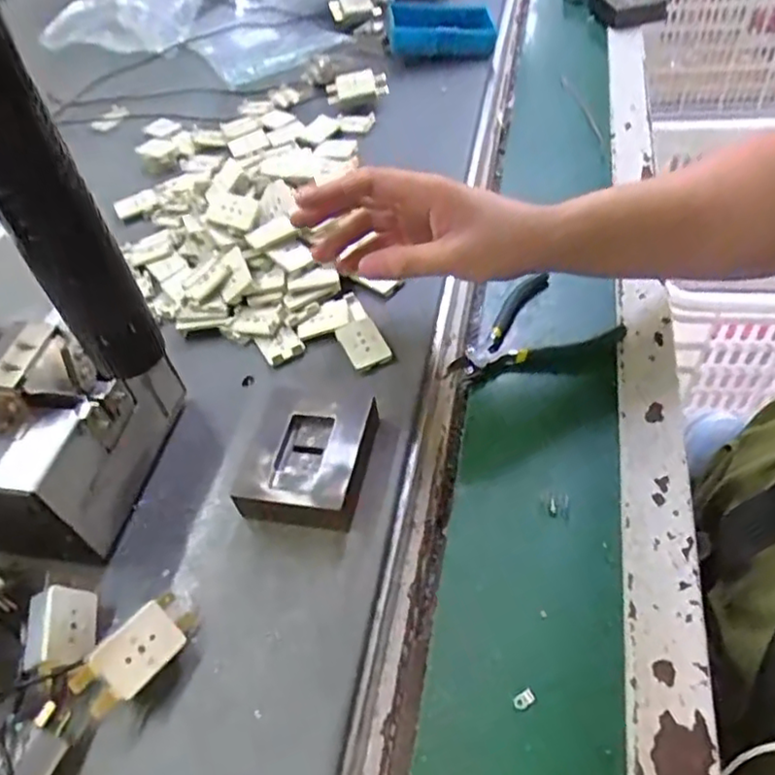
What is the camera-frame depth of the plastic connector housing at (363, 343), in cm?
45.8
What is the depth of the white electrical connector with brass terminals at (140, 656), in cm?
31.8
